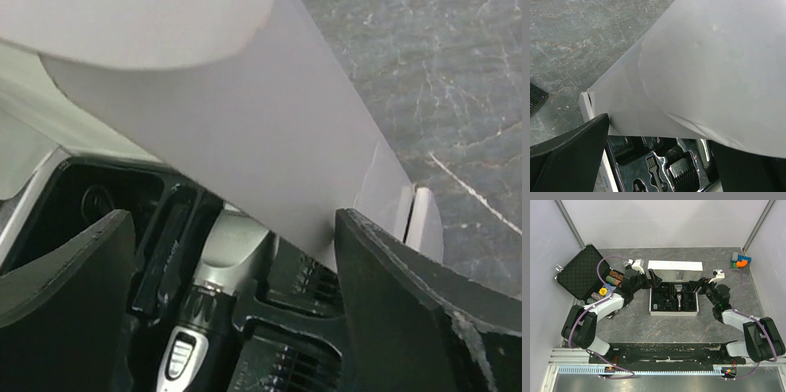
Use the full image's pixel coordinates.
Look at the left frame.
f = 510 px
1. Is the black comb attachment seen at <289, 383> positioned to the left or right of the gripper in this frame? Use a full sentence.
For alignment with the black comb attachment seen at <289, 383>, the direction of travel is right.
